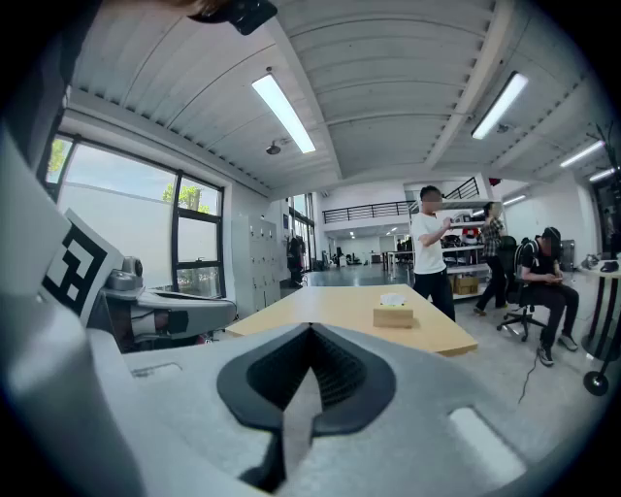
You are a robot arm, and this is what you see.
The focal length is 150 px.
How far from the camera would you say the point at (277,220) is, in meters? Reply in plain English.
The point at (277,220) appears at a camera distance of 3.93 m.
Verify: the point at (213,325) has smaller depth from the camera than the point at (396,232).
yes
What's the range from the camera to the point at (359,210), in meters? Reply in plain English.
Measured from the camera, the point at (359,210) is 4.81 m away.
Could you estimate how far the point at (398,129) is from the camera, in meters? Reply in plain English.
In this image, the depth of the point at (398,129) is roughly 1.66 m.
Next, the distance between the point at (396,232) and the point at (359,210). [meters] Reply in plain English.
The direct distance between the point at (396,232) and the point at (359,210) works out to 1.58 m.
